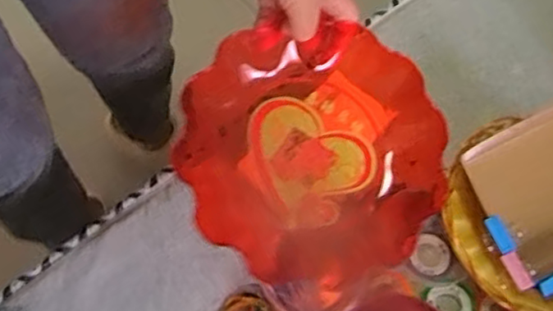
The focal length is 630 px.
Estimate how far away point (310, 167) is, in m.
0.49
